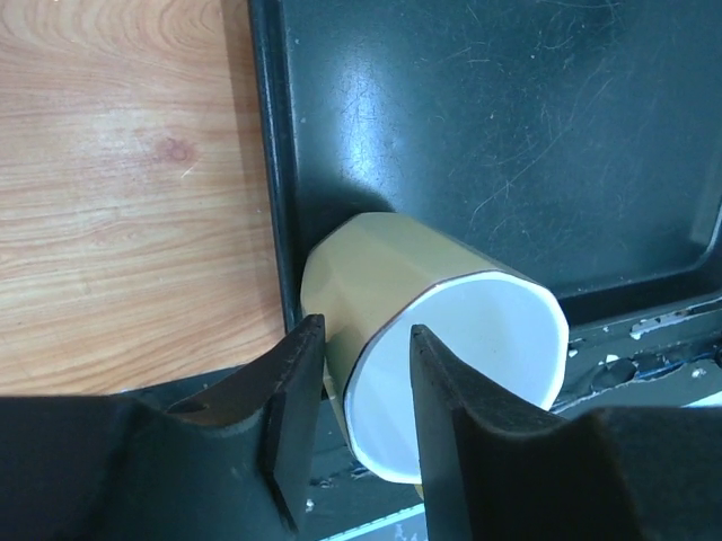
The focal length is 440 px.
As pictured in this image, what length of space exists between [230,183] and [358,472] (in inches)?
8.00

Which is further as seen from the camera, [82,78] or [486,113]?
[486,113]

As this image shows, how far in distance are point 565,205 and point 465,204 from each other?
0.072 m

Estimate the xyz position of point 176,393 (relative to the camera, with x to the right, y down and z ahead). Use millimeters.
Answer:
(-102, 63, 233)

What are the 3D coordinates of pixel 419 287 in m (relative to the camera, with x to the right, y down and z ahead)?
(0.015, 0.004, 0.134)

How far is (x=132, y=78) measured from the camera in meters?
0.176

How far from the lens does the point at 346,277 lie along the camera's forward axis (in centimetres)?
16.6

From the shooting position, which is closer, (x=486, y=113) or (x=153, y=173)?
(x=153, y=173)

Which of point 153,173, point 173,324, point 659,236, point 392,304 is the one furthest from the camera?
point 659,236

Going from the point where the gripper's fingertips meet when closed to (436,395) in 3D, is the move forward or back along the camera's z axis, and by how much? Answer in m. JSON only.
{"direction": "back", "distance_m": 0.065}

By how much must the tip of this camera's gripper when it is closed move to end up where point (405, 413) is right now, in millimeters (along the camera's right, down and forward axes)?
(15, 35, 21)

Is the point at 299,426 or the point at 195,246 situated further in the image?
the point at 195,246

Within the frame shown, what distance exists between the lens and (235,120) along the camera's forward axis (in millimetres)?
194

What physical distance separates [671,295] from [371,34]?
27.4 centimetres

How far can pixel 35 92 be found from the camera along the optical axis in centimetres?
16.7

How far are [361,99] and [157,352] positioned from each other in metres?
0.160

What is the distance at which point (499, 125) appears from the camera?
0.237 metres

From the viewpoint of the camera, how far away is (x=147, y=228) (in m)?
0.198

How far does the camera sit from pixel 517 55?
0.226m

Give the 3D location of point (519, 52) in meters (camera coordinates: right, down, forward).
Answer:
(0.078, -0.115, 0.226)

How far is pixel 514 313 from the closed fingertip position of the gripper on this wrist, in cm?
5.7

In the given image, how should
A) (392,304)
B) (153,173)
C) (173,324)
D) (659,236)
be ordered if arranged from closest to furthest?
(392,304)
(153,173)
(173,324)
(659,236)

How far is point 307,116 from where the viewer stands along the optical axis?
0.203 meters

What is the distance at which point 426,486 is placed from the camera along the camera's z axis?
9.0cm

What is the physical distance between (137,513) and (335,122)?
0.195 m

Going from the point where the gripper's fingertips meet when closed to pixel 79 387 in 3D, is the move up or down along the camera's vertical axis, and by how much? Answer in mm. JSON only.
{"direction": "down", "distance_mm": 37}

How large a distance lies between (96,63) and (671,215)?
0.351m
